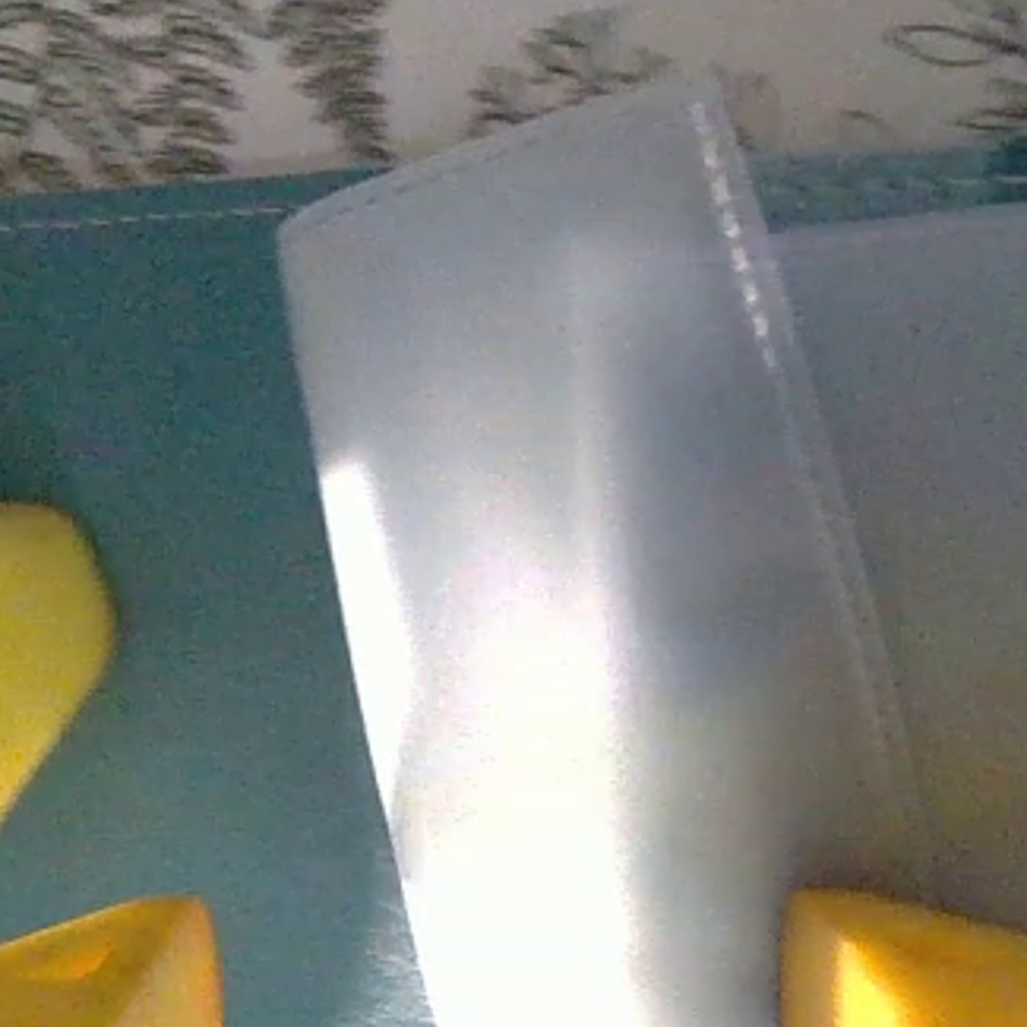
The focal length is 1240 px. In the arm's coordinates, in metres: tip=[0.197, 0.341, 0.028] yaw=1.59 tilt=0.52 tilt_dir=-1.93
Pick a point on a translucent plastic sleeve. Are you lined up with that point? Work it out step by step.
Translucent plastic sleeve: at (573, 617)
Where the gripper would land: (548, 899)
Offset right in the image ≈ 0.001 m
Offset up in the image ≈ 0.025 m
Image right, in the arm's axes = (cos(yaw), sin(yaw)) = (cos(1.59), sin(1.59)) = (-0.019, 1.000)
Image up, in the arm's axes = (-sin(yaw), cos(yaw)) = (-1.000, -0.019)
Move = offset right · image right + offset up · image up = 0.001 · (-0.019, 1.000) + 0.025 · (-1.000, -0.019) = (-0.025, 0.001) m
New position = tip + move = (0.197, 0.341) + (-0.025, 0.001) = (0.172, 0.342) m
Distance to move = √((-0.025)² + 0.001²) = 0.025 m
Lined up (within 0.02 m)? 0.025 ≥ 0.02, so no
